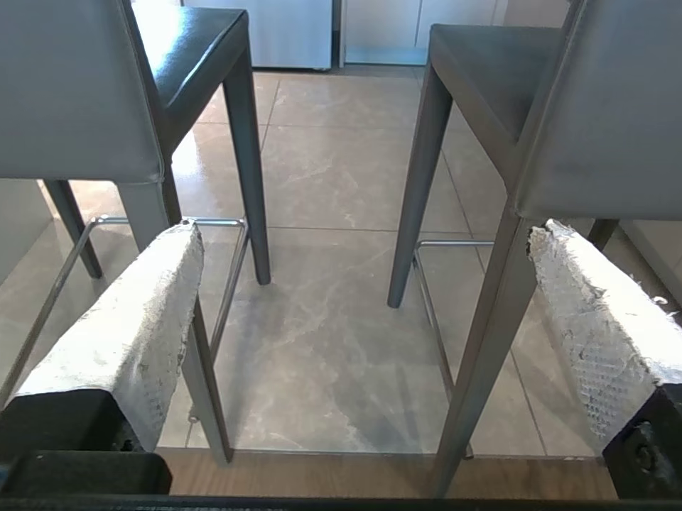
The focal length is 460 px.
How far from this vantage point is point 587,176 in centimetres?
35.1

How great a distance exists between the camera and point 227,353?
2.919 ft

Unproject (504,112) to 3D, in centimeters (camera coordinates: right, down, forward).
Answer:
(14.7, -12.9, 42.1)

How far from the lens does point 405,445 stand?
766 millimetres

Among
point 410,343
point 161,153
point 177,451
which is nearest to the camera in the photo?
point 161,153

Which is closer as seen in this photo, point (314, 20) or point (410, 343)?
point (410, 343)

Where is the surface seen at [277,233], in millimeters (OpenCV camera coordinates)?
(-164, -57, 1176)

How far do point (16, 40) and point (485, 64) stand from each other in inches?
17.52

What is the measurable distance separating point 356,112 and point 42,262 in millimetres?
1153

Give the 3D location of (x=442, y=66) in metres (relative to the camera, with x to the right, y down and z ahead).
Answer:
(0.128, -0.241, 0.591)

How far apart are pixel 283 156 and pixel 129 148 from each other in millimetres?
1125

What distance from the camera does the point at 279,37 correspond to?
193.3 centimetres

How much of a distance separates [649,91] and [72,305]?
103.5cm

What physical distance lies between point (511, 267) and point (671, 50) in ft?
0.633

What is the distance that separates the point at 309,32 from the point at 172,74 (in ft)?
5.390

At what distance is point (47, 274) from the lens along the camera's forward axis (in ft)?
3.371

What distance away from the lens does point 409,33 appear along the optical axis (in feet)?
6.553

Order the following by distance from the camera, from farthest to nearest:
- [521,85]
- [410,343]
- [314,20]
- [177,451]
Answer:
1. [314,20]
2. [410,343]
3. [177,451]
4. [521,85]

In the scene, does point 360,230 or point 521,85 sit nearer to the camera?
point 521,85

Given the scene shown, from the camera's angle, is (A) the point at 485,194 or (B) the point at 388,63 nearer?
(A) the point at 485,194

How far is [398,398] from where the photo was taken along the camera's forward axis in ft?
2.728

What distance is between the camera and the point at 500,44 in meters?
0.580

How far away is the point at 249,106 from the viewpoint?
743mm
